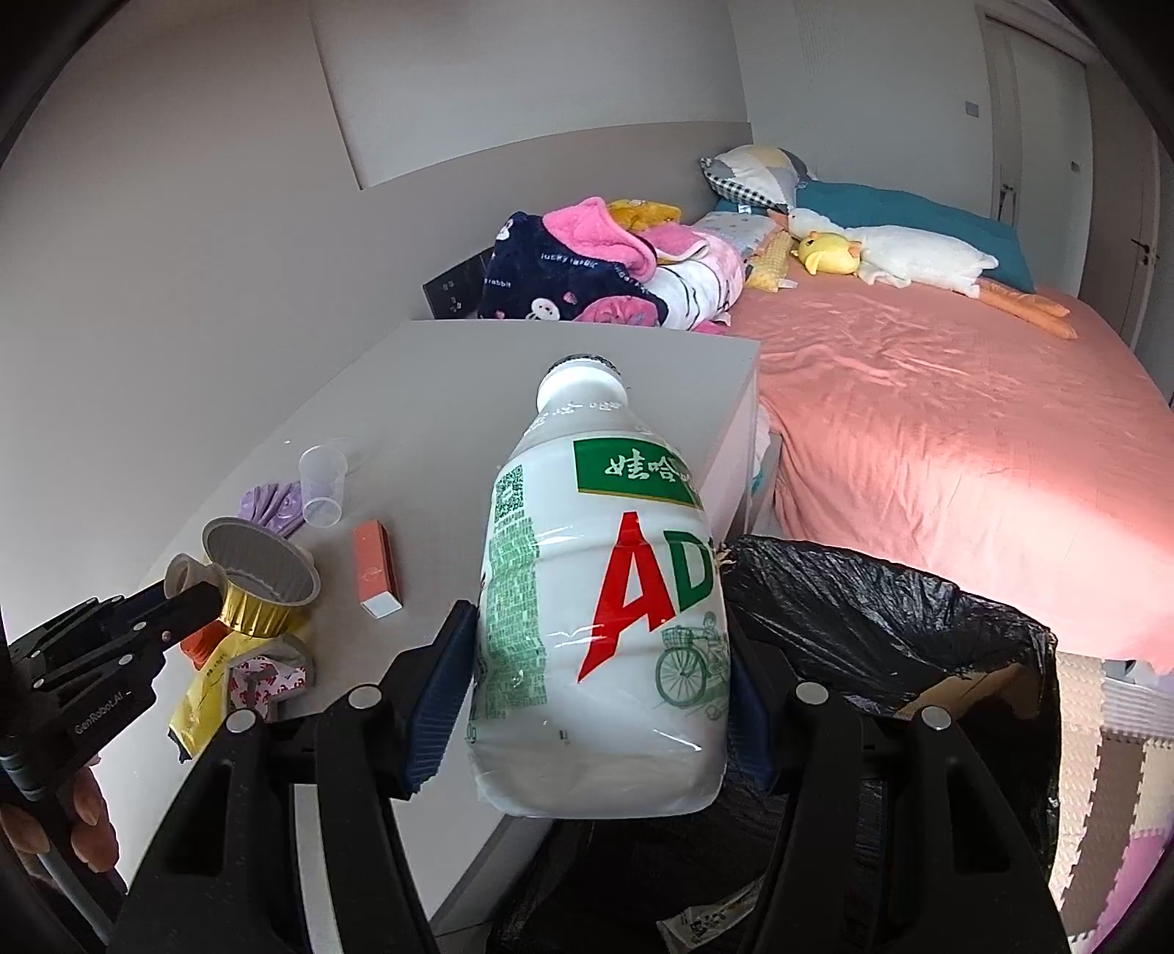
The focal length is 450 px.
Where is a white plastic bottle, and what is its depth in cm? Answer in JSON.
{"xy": [601, 697], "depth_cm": 8.2}
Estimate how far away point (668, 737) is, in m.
0.08
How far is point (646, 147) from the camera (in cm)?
101.6
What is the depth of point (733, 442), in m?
0.34
